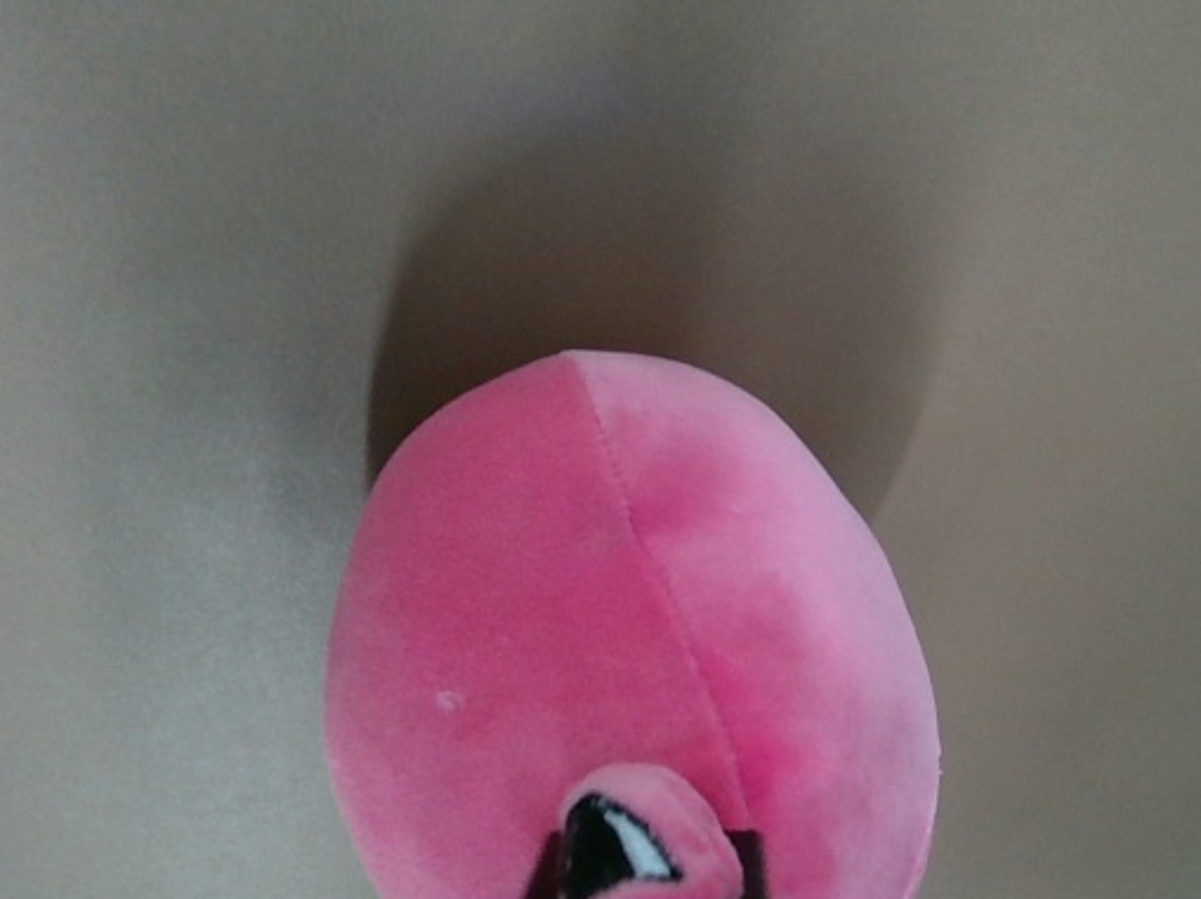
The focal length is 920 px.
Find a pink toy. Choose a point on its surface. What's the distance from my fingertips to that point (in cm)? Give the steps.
Where the fingertips would meet: pixel (653, 878), depth ≈ 16.4 cm
Pink toy: pixel (621, 607), depth ≈ 16.5 cm
Forward = object depth - fingertip depth = 16.5 - 16.4 = 0.1 cm
Right of the fingertips ≈ -0.6 cm
Down from the fingertips ≈ -4.9 cm
Straight-line distance = sqrt(forward^2 + right^2 + down^2) = sqrt(0.1^2 + (-0.6)^2 + (-4.9)^2) = 4.9 cm
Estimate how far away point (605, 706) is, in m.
0.16
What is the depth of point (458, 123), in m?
0.20
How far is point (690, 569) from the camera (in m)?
0.17
